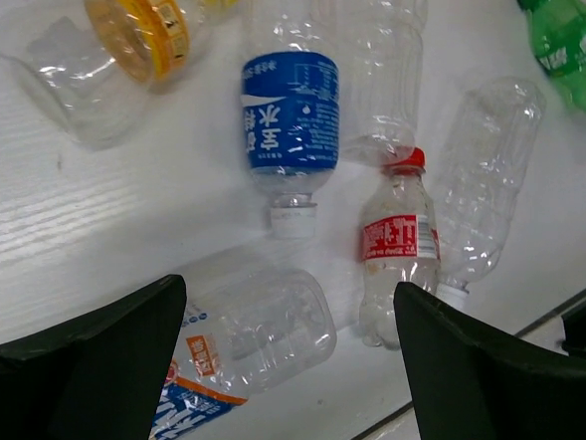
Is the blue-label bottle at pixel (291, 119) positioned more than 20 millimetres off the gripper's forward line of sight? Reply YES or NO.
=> NO
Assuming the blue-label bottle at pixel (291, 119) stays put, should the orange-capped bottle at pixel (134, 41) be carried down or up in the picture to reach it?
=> Down
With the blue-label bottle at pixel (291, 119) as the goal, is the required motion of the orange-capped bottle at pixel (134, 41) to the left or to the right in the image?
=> Right
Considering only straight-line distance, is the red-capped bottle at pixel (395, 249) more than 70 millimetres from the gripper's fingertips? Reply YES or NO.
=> YES
